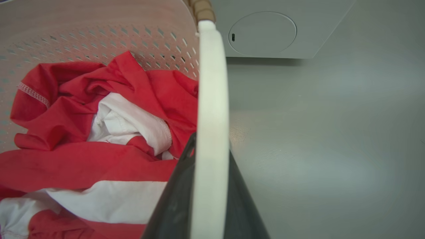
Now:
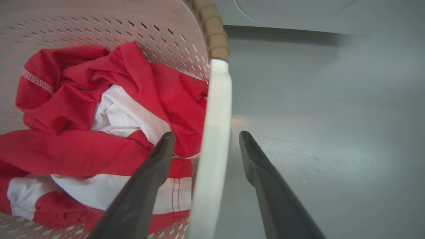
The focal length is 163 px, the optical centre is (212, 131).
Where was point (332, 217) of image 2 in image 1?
[317, 173]
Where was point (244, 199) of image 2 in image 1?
[259, 165]
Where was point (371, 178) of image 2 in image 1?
[338, 148]
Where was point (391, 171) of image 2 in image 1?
[351, 144]
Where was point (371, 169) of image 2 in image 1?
[338, 143]
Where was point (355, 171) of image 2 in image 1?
[328, 144]
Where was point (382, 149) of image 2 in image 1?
[343, 131]
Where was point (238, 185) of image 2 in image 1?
[255, 156]
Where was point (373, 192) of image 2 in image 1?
[340, 157]
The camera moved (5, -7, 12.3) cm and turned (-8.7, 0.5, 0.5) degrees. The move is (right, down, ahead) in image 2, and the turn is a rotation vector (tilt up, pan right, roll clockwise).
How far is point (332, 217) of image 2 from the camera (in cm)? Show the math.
Same point in image 1: (317, 173)
Lens distortion: small
Corrected for the turn = (317, 173) rotated by (8.7, -0.5, -0.5) degrees = (313, 146)
Disparity in y = 146 - 217 = -71 px
Pixels from centre = 146 - 131 = 15 px
Depth = (focal length * move down - pixels from centre * move ahead) / disparity = (163 * (-7) - 15 * 12.3) / (-71) = (-1141 - 184.5) / (-71) = -1325.5 / (-71) = 18.7 cm
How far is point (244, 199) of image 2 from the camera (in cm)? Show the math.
Same point in image 1: (259, 165)
Lens distortion: small
Corrected for the turn = (259, 165) rotated by (8.7, -0.5, -0.5) degrees = (257, 139)
Disparity in y = 139 - 199 = -60 px
Pixels from centre = 139 - 131 = 8 px
Depth = (focal length * move down - pixels from centre * move ahead) / disparity = (163 * (-7) - 8 * 12.3) / (-60) = (-1141 - 98.4) / (-60) = -1239.4 / (-60) = 20.7 cm
